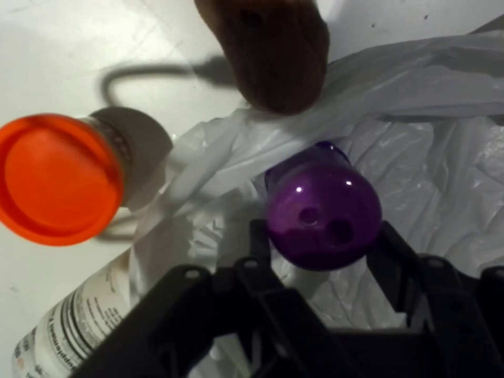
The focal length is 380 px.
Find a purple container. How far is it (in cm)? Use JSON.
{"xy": [324, 204], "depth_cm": 14.6}
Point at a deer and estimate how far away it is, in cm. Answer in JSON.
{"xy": [274, 58], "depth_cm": 13.9}
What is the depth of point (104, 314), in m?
0.178
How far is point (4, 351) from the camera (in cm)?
23.6
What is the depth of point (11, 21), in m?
0.177
